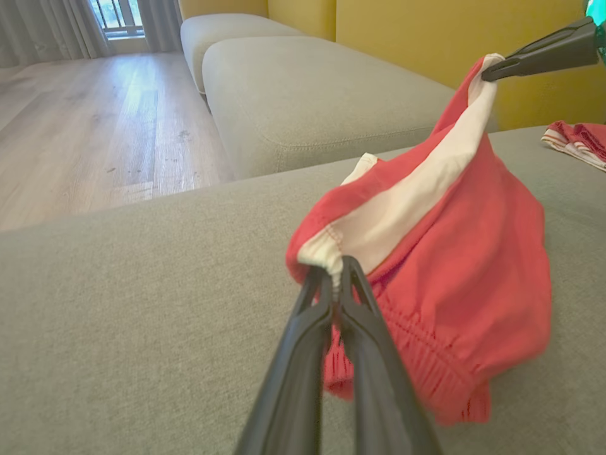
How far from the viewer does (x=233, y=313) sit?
0.686 ft

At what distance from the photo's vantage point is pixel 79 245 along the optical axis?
28.8 centimetres

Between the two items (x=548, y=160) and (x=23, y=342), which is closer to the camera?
(x=23, y=342)

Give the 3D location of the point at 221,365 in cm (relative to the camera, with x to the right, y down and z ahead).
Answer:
(-4.7, 8.0, 18.0)

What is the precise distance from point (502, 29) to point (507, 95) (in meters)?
0.15

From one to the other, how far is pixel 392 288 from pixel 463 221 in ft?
0.20

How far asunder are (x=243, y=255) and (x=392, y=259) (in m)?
0.16

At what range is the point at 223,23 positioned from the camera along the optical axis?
1760 mm

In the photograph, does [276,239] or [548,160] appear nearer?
[276,239]

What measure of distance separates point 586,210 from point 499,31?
603 millimetres

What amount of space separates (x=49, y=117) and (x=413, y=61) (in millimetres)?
1814

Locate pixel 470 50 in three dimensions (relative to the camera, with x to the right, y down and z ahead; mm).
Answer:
(421, -448, 746)

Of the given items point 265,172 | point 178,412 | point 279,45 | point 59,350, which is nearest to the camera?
point 178,412

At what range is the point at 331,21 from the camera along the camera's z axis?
1.47 meters

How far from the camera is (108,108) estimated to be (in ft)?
5.82

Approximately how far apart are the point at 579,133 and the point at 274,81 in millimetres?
621

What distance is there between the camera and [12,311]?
22.8cm

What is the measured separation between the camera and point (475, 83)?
0.25 metres

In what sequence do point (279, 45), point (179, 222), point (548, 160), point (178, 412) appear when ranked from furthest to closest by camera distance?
point (279, 45) > point (548, 160) > point (179, 222) > point (178, 412)

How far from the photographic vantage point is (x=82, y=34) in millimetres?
2824

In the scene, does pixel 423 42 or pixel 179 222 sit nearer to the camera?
pixel 179 222

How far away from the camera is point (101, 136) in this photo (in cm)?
146.2

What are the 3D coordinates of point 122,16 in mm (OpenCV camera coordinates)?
(-1656, -1940, 2986)
